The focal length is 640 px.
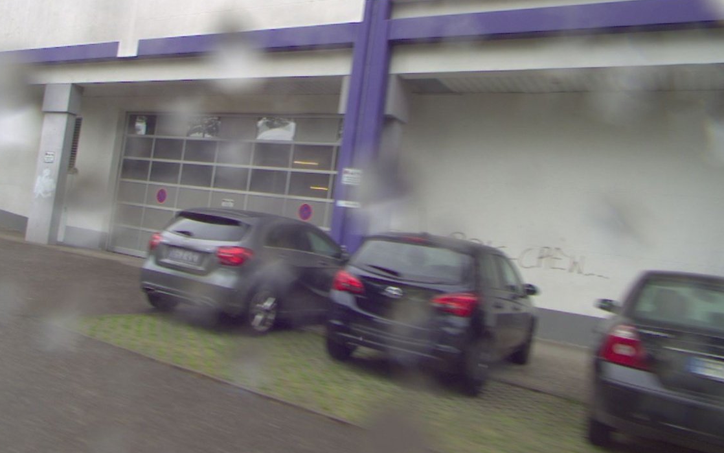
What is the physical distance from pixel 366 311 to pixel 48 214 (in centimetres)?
1363

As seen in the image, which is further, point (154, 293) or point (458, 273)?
point (154, 293)

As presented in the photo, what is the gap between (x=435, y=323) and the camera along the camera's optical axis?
6.25 meters

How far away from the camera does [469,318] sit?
6.19 m

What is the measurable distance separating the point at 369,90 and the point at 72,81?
9521 millimetres

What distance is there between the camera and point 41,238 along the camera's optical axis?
1701 centimetres

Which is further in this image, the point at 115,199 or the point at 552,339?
the point at 115,199

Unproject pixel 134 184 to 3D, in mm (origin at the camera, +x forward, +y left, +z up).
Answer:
(18419, 6794, 1194)

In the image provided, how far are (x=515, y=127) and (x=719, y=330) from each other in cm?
898

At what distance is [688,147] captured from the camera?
1181 cm

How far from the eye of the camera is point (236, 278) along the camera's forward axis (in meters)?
7.32

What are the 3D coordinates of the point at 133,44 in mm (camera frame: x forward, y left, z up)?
(15409, 5725, 4411)

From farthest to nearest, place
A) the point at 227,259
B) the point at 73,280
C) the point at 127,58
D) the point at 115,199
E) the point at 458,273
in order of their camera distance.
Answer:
the point at 115,199 → the point at 127,58 → the point at 73,280 → the point at 227,259 → the point at 458,273

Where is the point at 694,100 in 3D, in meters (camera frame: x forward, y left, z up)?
(11.82, -5.73, 2.13)

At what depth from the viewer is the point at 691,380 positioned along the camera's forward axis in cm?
455

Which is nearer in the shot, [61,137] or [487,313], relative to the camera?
[487,313]

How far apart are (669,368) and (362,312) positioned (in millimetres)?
2916

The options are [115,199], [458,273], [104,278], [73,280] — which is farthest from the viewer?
[115,199]

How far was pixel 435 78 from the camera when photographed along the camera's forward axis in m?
12.4

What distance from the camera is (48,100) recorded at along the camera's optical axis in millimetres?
17331

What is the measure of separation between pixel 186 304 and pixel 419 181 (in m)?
7.59

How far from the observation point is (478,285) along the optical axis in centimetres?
634

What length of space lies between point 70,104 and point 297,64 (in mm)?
7589
